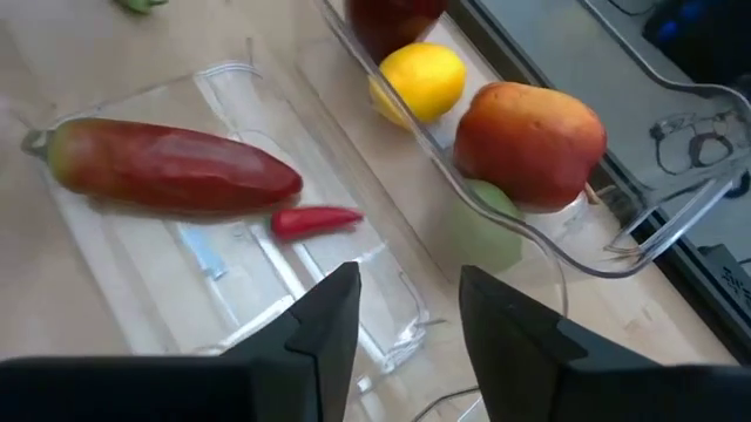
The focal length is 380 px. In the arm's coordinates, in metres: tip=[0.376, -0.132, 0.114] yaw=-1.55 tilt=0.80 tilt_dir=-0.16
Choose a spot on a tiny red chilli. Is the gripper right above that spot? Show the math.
Tiny red chilli: at (303, 222)
Spot straight below the gripper: (358, 332)
Gap right in the image ~ -0.036 m
Gap up in the image ~ 0.061 m
Image right, in the arm's axes = (cos(yaw), sin(yaw)) = (cos(-1.55), sin(-1.55)) = (0.021, -1.000)
Image up, in the arm's axes = (-sin(yaw), cos(yaw)) = (1.000, 0.021)
Move = gap right * image right + gap up * image up = -0.036 * (0.021, -1.000) + 0.061 * (1.000, 0.021) = (0.060, 0.037) m
New position = tip + move = (0.376, -0.132) + (0.060, 0.037) = (0.436, -0.095) m
Distance to move = sqrt(0.060**2 + 0.037**2) = 0.070 m
Lined up (within 0.02 m)? 0.070 >= 0.02, so no
